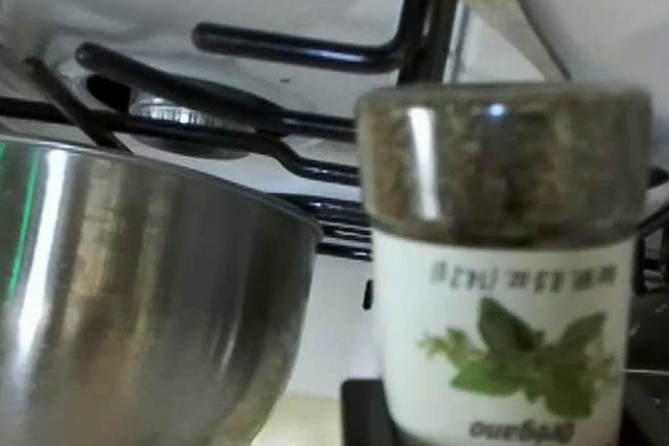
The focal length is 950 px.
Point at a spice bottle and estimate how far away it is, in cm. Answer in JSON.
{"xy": [501, 164], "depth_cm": 12.6}
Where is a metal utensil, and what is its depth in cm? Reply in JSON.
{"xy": [75, 287], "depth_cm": 33.8}
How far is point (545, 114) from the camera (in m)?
0.124
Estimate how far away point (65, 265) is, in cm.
33.6
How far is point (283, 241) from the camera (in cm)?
38.9
